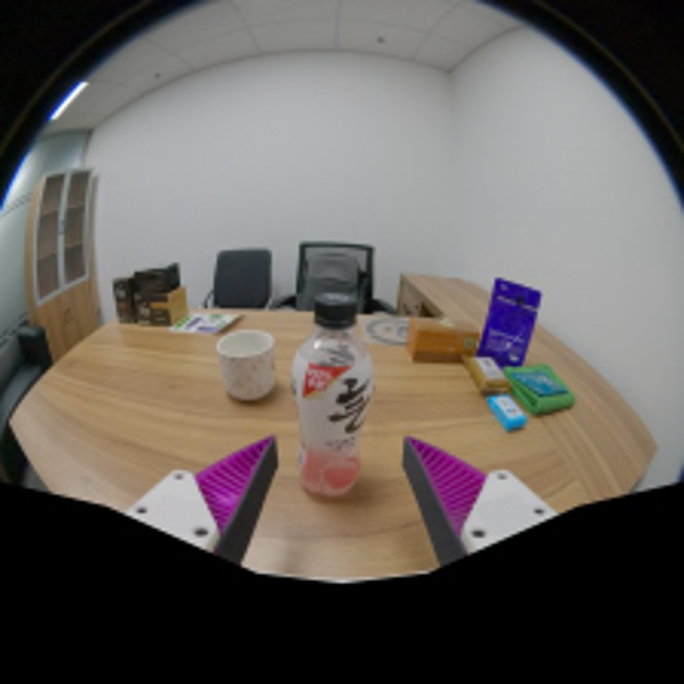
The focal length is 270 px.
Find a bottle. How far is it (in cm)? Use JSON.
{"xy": [331, 367], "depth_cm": 18.4}
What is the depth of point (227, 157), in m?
1.432
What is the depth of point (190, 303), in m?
1.865
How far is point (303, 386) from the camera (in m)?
0.194
